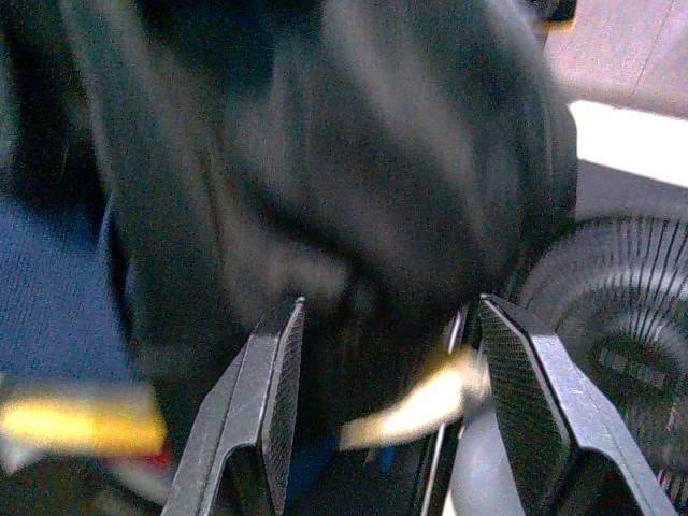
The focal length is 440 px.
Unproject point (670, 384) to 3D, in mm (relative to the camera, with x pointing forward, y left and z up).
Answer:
(424, -317, -127)

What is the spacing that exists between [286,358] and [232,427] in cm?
1.7

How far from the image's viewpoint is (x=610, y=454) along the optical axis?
0.066 meters

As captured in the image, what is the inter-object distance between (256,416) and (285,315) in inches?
1.04

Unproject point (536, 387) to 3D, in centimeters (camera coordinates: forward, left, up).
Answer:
(7.9, -3.5, -2.4)

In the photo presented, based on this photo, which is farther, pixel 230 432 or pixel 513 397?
pixel 513 397

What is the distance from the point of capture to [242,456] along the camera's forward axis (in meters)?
0.068

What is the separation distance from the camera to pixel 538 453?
0.077 meters

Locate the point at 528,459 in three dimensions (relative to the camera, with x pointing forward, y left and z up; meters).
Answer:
(0.082, -0.035, -0.039)

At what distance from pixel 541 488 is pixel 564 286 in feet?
1.417

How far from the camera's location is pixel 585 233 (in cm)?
44.0

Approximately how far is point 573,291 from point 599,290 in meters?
0.024

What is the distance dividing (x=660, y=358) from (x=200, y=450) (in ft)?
1.613

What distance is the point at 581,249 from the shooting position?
0.446 metres

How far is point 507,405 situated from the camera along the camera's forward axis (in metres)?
0.094

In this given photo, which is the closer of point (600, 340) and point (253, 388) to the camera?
point (253, 388)

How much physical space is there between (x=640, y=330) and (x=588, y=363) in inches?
2.42

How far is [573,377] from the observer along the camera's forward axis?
0.255ft

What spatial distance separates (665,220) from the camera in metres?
0.402

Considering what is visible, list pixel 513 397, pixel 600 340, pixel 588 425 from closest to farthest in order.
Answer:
pixel 588 425 < pixel 513 397 < pixel 600 340

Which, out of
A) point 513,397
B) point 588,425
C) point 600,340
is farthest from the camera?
point 600,340

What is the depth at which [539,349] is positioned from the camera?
0.084 m
